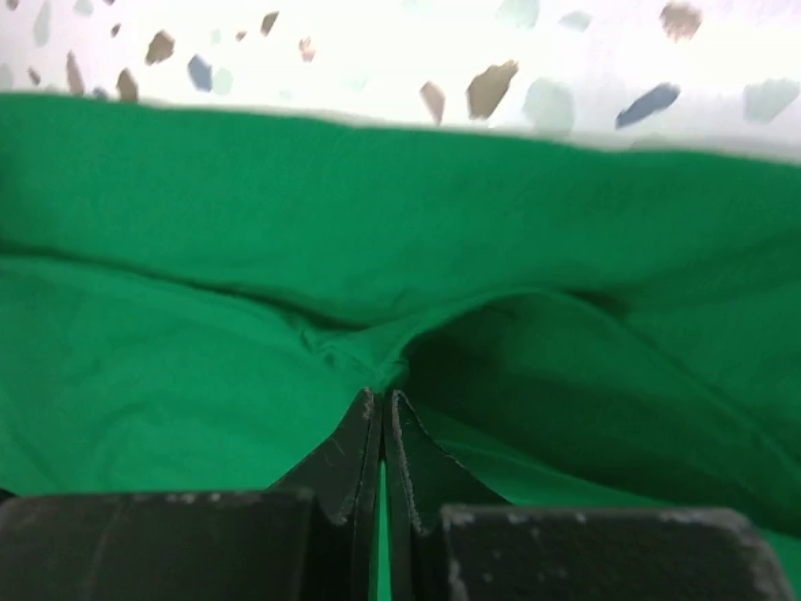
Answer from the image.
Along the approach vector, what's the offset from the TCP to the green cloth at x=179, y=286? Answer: about 102 mm
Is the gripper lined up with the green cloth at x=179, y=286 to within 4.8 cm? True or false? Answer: false
